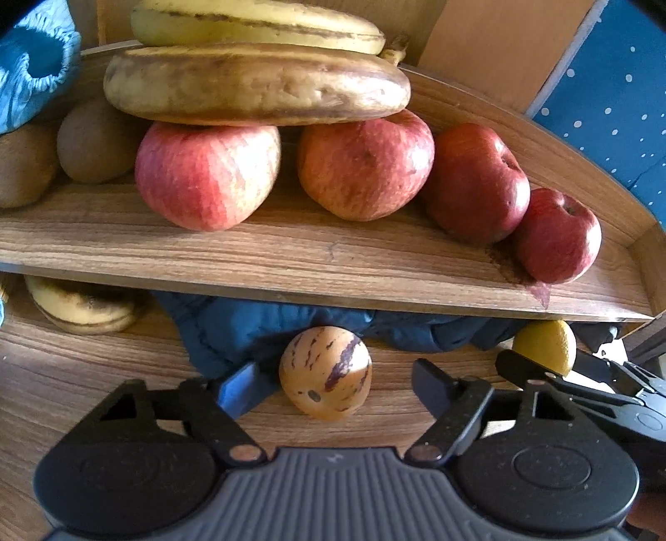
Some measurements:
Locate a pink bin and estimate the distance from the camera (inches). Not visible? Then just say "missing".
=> missing
Give the pixel coordinates of the crumpled dark blue cloth. Not visible? Then just say "missing".
=> [257, 329]
